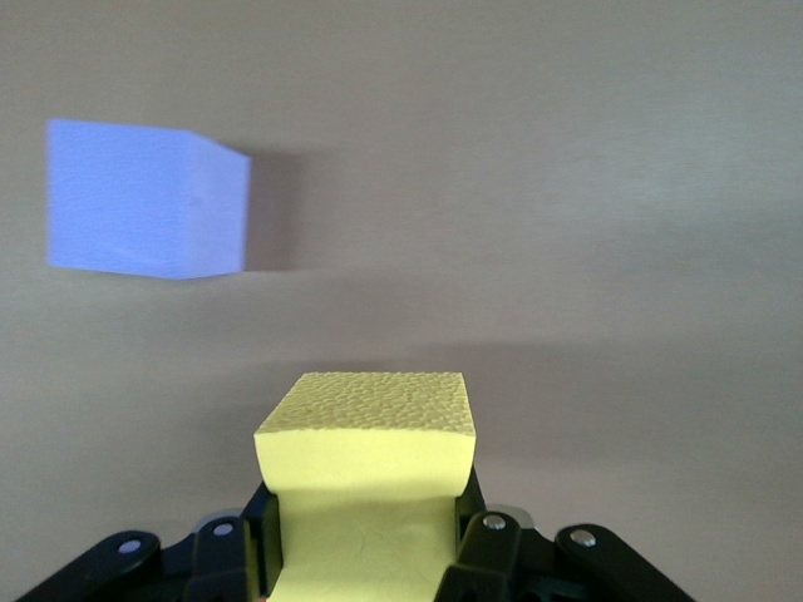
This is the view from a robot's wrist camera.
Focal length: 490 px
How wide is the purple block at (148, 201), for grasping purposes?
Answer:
6cm, roughly.
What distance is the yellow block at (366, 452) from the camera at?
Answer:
It's about 13cm away.
